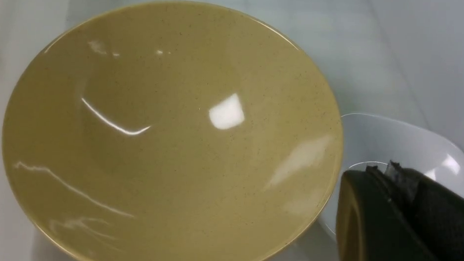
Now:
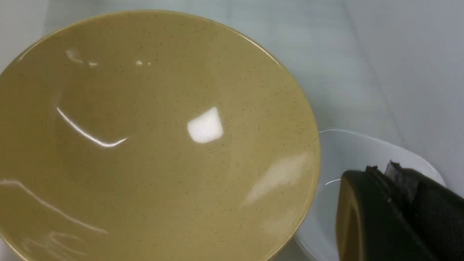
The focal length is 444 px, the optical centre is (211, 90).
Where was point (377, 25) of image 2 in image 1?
[398, 8]
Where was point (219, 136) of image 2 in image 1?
[240, 122]
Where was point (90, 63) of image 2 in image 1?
[113, 54]
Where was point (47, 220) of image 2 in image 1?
[76, 206]
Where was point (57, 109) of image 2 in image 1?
[82, 99]
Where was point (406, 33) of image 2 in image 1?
[427, 14]
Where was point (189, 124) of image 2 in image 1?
[210, 111]
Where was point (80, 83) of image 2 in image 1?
[102, 74]
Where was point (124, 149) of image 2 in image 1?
[147, 137]
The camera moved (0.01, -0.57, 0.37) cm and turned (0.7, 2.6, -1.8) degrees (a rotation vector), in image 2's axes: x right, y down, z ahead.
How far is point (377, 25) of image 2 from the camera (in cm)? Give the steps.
Same point in image 1: (398, 8)
Lens distortion: small
With the camera's turn undone = (398, 8) rotated by (-0.7, -2.6, 1.8) degrees = (377, 20)
Shift in y = 20 - 25 = -5 px, too small to triangulate
Estimated depth: about 46.6 cm
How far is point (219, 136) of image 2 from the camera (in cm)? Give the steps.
Same point in image 1: (240, 122)
Lens distortion: small
With the camera's turn undone = (240, 122) rotated by (-0.7, -2.6, 1.8) degrees = (219, 128)
Shift in y = 128 - 136 = -8 px, too small to triangulate
Estimated depth: about 36.6 cm
